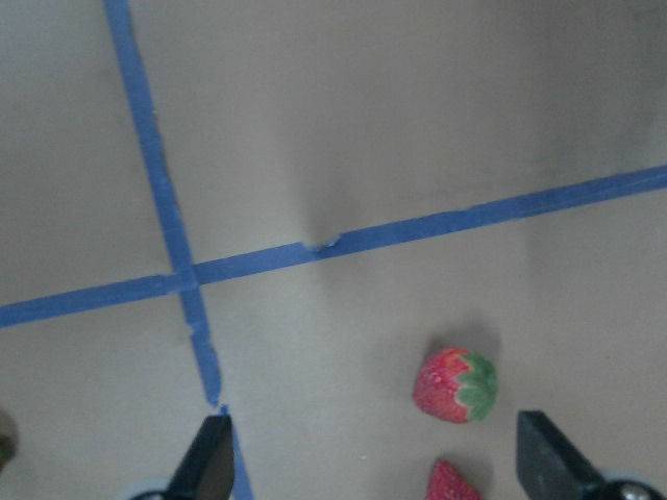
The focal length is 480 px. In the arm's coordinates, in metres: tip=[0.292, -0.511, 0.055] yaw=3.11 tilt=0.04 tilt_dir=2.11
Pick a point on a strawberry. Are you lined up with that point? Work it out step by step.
Strawberry: at (454, 391)
Where the gripper would land: (359, 358)
Error right in the image ≈ 0.036 m
Error up in the image ≈ -0.004 m
Image right, in the arm's axes = (cos(yaw), sin(yaw)) = (cos(3.11), sin(3.11)) = (-1.000, 0.032)
Image up, in the arm's axes = (-sin(yaw), cos(yaw)) = (-0.032, -1.000)
Move = error right × image right + error up × image up = 0.036 × (-1.000, 0.032) + (-0.004) × (-0.032, -1.000) = (-0.036, 0.005) m
New position = tip + move = (0.292, -0.511) + (-0.036, 0.005) = (0.256, -0.506) m
Distance to move = √((-0.036)² + 0.005²) = 0.036 m
Lined up (within 0.02 m)? 0.036 ≥ 0.02, so no
